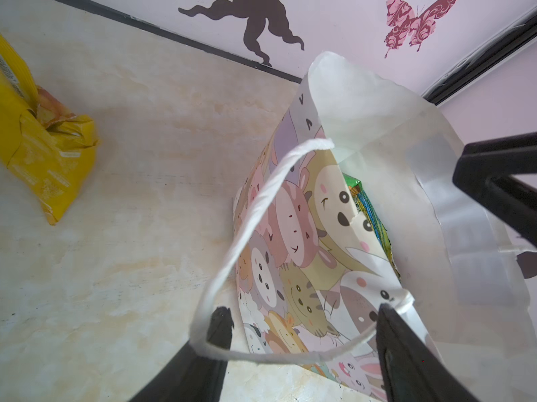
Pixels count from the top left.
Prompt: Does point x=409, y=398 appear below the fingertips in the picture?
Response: yes

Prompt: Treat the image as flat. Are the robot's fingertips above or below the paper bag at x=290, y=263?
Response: below

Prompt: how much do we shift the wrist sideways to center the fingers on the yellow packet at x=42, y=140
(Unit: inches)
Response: 9 left

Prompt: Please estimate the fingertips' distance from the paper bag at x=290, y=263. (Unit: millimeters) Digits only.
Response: 59

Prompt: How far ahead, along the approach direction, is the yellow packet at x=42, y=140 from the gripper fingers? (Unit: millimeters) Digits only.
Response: 138

